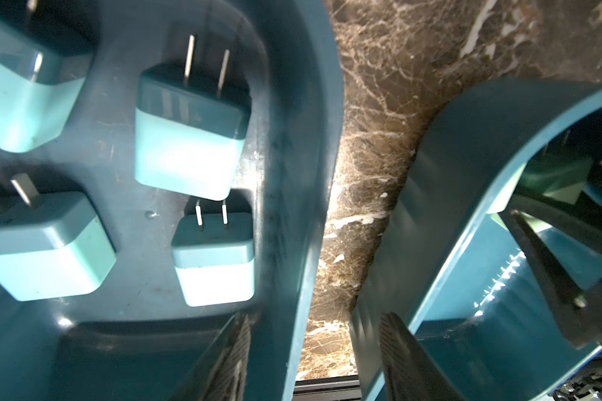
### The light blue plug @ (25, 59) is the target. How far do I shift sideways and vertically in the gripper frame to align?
You'd move 9.1 cm left and 8.5 cm up.

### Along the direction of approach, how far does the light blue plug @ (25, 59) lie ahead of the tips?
2.5 cm.

